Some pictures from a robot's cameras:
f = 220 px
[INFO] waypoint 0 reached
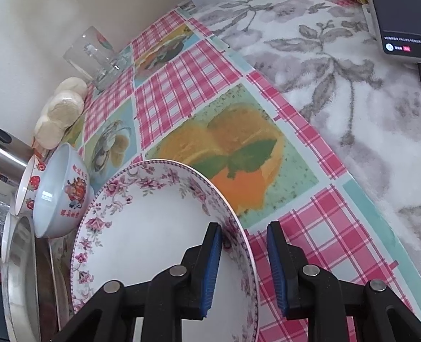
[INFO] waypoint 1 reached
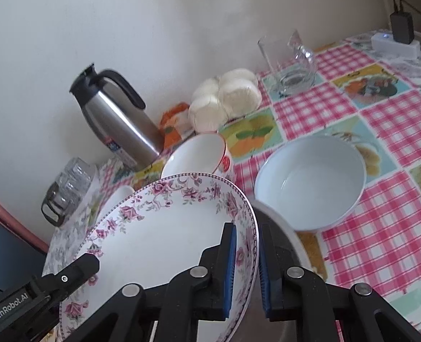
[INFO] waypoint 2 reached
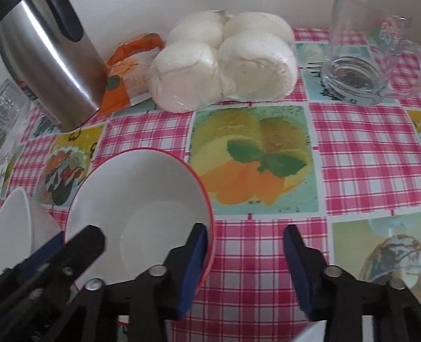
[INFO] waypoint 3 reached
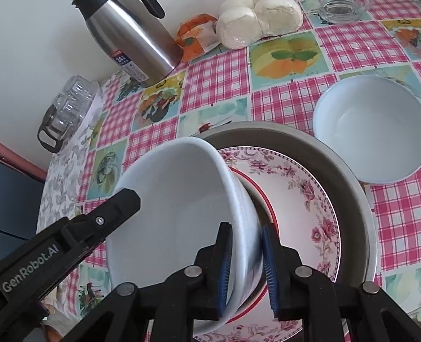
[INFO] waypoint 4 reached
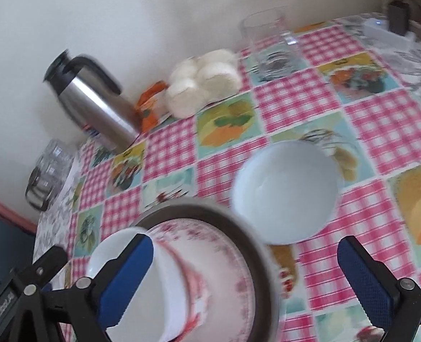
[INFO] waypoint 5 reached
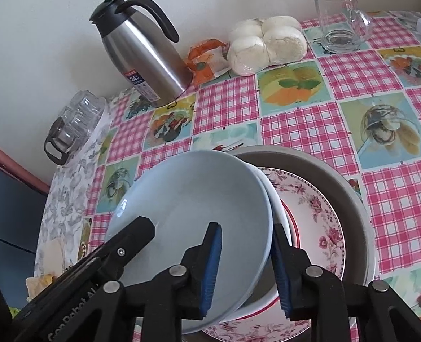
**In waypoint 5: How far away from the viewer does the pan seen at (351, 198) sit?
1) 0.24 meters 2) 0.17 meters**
2

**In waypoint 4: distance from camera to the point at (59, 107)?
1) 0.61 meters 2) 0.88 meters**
1

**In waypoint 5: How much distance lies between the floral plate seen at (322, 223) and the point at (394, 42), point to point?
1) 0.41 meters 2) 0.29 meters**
1

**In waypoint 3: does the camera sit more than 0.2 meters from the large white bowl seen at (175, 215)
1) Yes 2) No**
2

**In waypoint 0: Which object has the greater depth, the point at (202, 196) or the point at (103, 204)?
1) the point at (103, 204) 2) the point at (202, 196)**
1

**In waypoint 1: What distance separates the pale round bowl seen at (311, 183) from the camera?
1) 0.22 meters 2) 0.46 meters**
1

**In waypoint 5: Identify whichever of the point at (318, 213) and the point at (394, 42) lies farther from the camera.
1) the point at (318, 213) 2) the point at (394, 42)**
2

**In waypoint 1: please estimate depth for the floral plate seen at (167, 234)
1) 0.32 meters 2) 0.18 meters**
2

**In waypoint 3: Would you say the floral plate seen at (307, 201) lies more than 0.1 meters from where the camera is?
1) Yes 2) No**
1

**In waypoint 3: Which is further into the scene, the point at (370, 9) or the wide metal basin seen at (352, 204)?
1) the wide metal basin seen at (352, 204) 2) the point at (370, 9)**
2

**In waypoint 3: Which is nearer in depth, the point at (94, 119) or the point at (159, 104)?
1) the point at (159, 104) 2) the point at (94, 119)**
1

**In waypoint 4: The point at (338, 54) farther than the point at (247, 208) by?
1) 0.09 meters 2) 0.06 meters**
1

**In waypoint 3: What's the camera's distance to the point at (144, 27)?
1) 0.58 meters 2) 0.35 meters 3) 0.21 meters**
2

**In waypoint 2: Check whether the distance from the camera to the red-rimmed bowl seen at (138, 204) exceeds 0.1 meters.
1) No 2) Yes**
2

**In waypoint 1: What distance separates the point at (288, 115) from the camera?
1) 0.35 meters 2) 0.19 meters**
1

